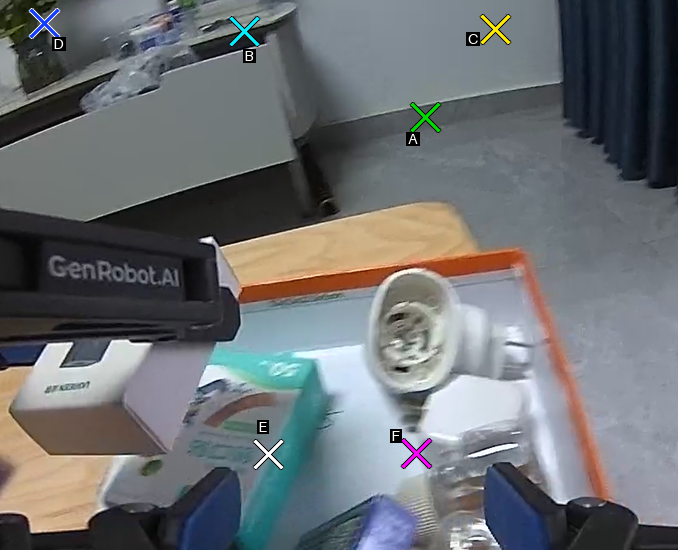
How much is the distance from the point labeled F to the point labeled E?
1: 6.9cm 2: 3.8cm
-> 1
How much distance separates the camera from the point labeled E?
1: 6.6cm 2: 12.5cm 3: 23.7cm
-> 3
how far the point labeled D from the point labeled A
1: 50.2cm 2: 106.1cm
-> 2
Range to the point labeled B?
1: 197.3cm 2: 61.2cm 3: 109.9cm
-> 3
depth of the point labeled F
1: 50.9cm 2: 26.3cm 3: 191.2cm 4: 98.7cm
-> 2
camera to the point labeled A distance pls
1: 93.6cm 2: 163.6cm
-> 2
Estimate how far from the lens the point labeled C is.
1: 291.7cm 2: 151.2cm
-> 2
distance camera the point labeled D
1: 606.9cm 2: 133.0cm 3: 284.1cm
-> 2
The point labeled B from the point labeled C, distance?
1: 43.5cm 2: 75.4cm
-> 2
